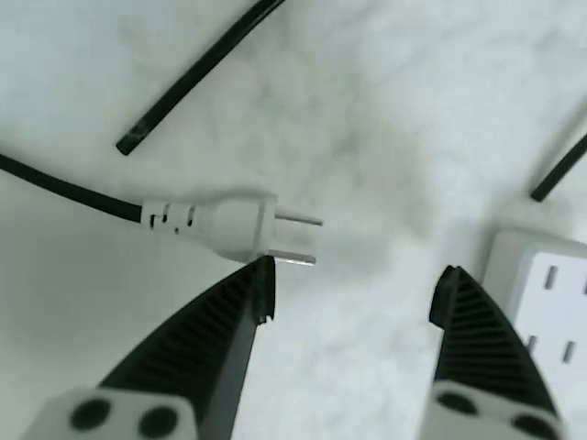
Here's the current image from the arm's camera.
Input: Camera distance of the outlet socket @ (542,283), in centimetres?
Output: 13 centimetres
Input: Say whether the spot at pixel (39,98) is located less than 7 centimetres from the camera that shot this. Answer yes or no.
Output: No
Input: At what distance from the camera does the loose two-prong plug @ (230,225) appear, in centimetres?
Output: 13 centimetres
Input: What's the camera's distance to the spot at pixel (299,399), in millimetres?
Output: 149 millimetres
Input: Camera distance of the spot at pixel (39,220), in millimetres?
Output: 137 millimetres
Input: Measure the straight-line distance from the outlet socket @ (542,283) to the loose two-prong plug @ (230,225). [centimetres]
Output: 10 centimetres
